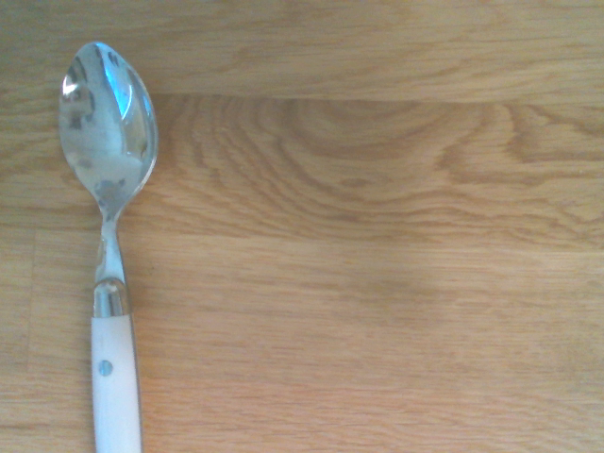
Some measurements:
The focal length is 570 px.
> need distance the surface at column 38, row 53 to the surface at column 88, row 176
I need it in centimetres.
~5.4 cm
> From the camera, how far is the surface at column 161, row 167 (centimetres)?
~20.6 cm
> Estimate the true distance between the surface at column 508, row 307 and the surface at column 161, row 167. I need it in centimetres.
~13.3 cm
> Using depth, how far is the surface at column 461, row 401 from the surface at column 156, row 146 (centimetres)?
~13.8 cm
> I want to know how far the surface at column 461, row 401 is from the camera. I need it in centimetres.
~20.1 cm
